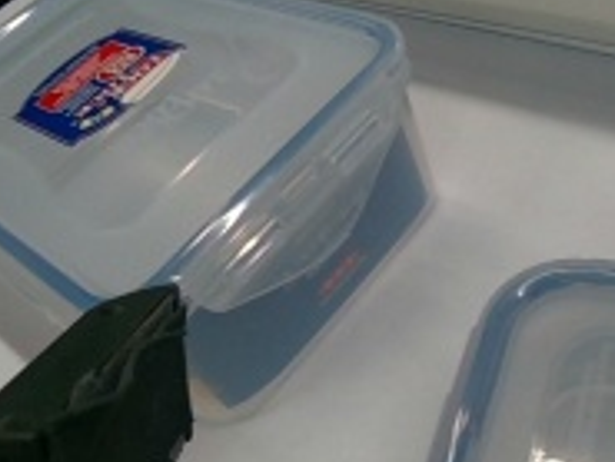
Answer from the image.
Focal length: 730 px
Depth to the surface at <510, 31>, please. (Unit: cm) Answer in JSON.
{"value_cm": 30.5}
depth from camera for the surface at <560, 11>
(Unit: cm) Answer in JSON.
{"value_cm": 28.3}
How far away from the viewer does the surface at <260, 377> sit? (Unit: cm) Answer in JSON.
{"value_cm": 22.8}
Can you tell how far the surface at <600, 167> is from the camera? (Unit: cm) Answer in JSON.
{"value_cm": 24.3}
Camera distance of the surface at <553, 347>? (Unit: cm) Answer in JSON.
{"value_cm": 14.7}
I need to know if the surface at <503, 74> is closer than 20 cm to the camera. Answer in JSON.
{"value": false}
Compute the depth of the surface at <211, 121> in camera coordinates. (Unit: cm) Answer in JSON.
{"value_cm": 21.9}
